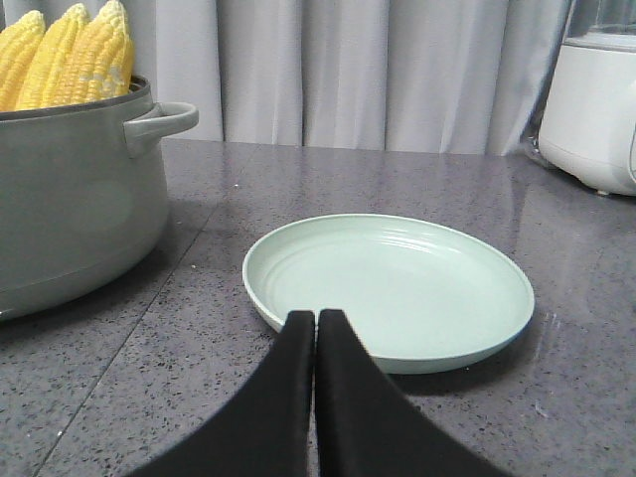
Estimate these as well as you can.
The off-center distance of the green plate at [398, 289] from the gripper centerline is 6.3 cm to the right.
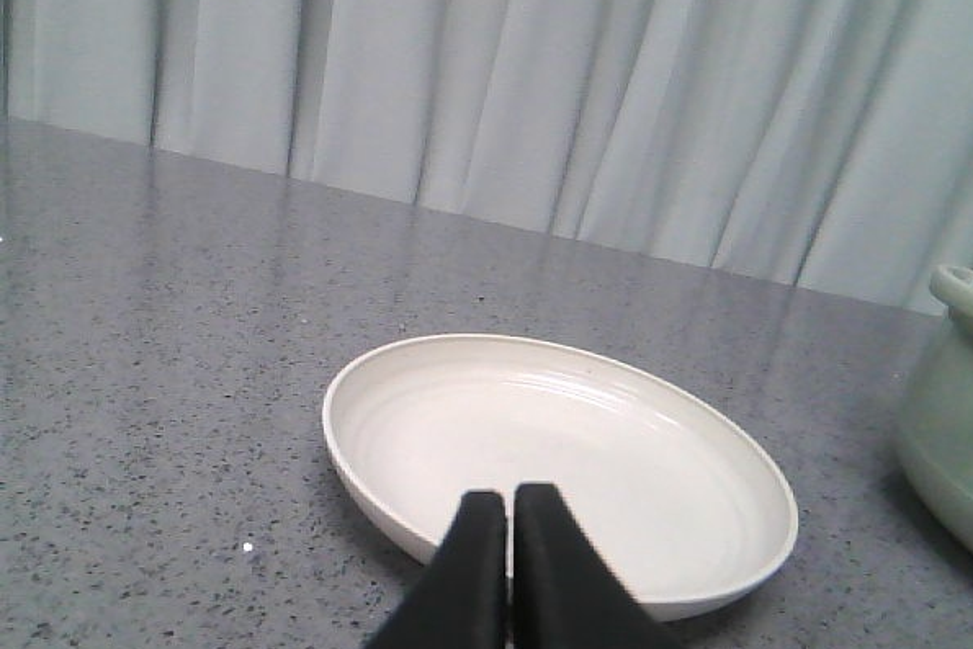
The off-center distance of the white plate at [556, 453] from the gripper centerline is 2.8 cm to the right.
